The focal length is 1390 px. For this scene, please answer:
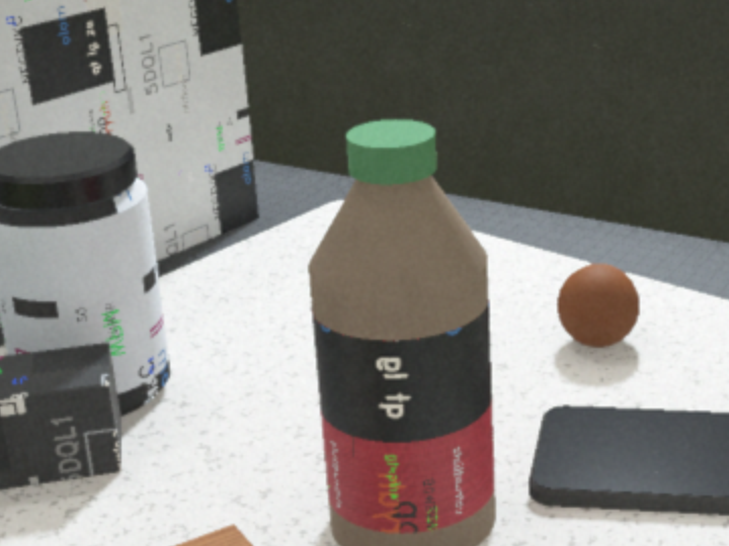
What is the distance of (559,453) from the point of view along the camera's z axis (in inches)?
21.83

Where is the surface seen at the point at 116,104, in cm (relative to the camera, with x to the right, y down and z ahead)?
(-12.7, -8.8, 73.7)

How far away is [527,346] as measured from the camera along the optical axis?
659 millimetres

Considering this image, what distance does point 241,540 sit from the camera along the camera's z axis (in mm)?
472

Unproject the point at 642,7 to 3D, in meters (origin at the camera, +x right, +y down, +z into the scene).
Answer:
(0.214, -0.206, 1.051)

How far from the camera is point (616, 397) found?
609 mm

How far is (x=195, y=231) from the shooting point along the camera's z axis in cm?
79.8

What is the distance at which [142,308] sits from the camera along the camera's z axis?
61.3 cm

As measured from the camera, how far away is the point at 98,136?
2.035 feet

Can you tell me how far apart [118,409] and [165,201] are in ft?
0.639

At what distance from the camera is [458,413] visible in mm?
488

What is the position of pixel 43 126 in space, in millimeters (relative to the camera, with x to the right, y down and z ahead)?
(-157, -73, 708)

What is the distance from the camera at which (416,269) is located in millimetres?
465
